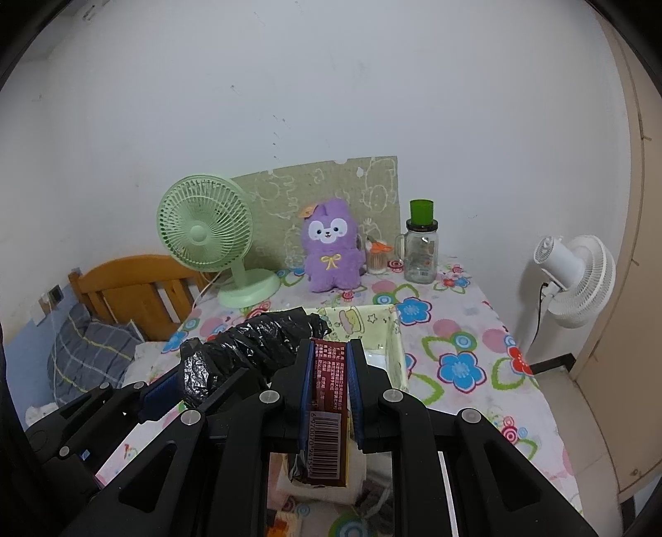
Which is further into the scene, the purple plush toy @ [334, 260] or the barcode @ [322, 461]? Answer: purple plush toy
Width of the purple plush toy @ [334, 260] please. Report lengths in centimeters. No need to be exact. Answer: 12
